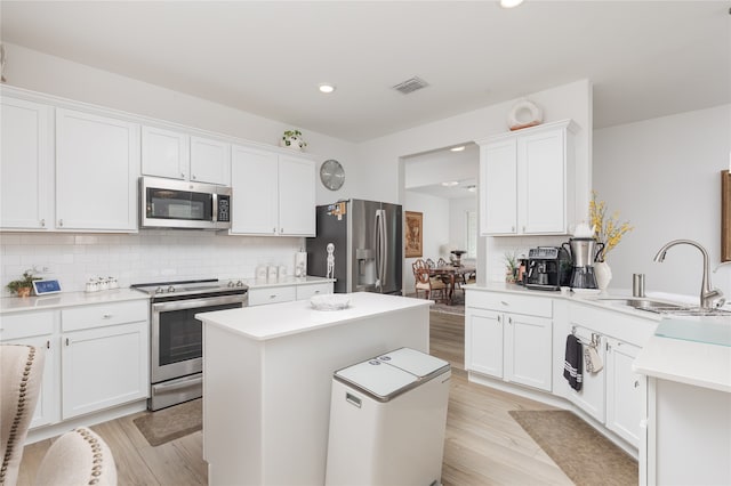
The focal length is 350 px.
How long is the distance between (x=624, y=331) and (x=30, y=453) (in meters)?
3.78

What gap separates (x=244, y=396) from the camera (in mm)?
1610

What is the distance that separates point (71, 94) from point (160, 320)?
79.3 inches

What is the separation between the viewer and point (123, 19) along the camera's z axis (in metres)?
2.35

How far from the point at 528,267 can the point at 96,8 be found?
12.4 ft

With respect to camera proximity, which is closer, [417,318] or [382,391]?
[382,391]

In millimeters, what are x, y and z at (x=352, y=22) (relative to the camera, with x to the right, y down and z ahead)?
(-89, -1497, 2383)

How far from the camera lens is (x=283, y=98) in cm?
362

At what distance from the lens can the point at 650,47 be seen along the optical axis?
271cm

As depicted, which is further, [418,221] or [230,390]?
[418,221]

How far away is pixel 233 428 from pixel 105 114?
259cm

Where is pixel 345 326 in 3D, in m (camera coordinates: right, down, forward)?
(-0.11, 0.45, 1.89)

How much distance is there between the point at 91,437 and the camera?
1.86ft

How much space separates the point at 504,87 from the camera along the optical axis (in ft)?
11.0

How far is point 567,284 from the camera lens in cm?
309

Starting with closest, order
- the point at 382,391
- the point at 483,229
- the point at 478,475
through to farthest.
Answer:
the point at 382,391 → the point at 478,475 → the point at 483,229

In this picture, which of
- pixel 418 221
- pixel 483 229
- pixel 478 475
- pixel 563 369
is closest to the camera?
pixel 478 475

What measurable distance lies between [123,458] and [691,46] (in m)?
4.91

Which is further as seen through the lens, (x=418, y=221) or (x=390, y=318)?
(x=418, y=221)

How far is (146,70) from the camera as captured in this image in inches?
119

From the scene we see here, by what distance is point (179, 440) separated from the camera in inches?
91.4

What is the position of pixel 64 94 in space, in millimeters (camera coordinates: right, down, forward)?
(-2452, -1214, 2867)

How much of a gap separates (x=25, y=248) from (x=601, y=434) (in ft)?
14.4
